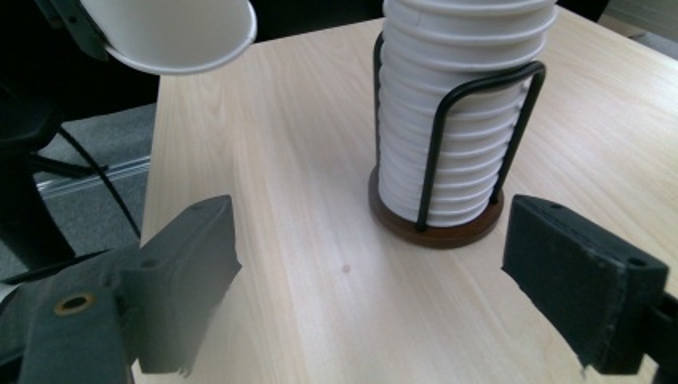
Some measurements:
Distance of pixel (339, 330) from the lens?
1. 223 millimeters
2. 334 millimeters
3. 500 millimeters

1

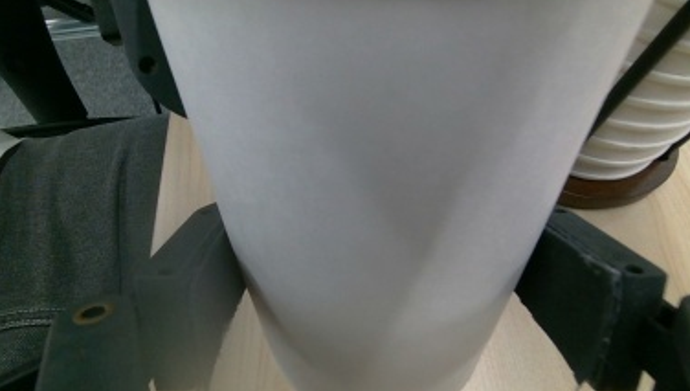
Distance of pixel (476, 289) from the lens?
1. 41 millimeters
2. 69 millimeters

2

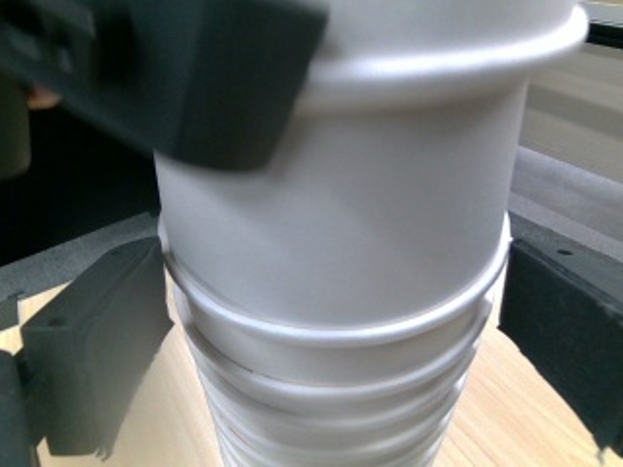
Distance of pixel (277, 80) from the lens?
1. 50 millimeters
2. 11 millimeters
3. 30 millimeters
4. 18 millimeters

1

